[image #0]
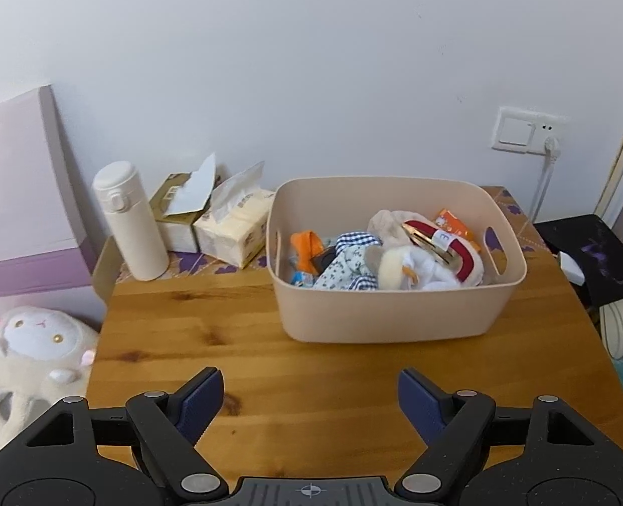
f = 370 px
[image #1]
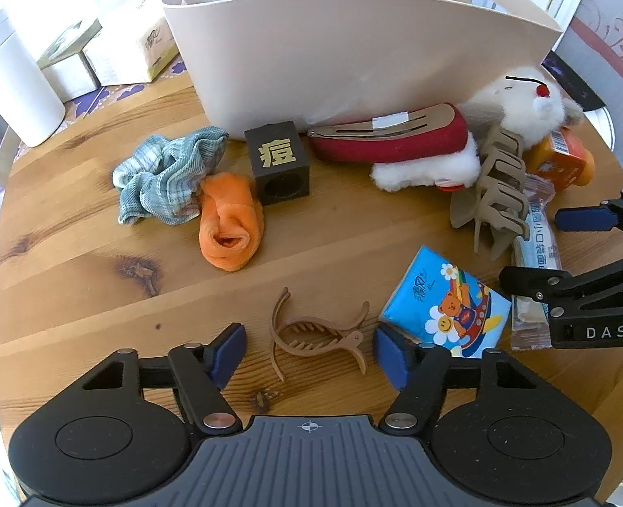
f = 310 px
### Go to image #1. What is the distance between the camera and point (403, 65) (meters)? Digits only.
0.143

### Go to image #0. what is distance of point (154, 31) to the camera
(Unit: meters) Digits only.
0.466

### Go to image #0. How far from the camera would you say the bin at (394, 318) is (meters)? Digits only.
0.395

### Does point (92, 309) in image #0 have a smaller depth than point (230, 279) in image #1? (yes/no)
No.

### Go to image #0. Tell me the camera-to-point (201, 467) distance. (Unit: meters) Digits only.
0.061

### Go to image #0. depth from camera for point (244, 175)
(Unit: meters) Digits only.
0.534

